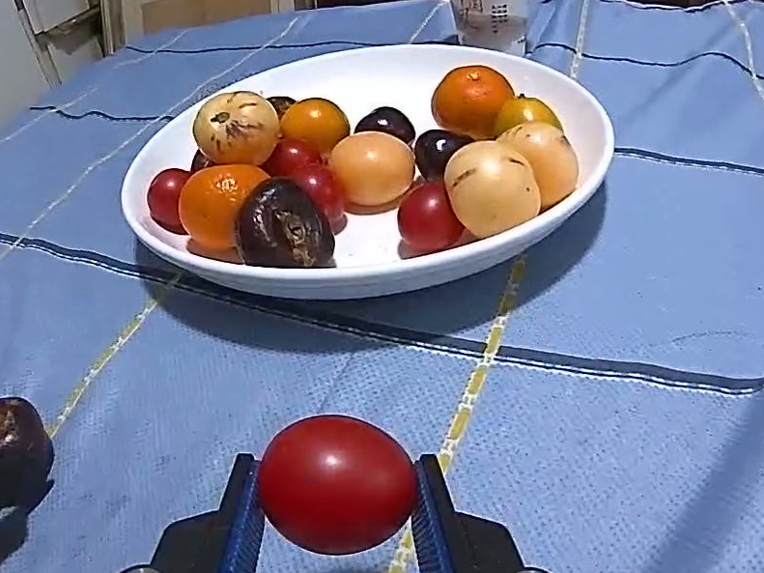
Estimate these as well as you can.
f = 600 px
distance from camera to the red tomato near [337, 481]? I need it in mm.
around 106 mm

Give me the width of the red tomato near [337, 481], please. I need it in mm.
around 30 mm

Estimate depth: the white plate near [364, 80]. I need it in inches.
around 14.9 in

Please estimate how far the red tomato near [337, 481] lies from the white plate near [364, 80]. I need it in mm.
around 335 mm

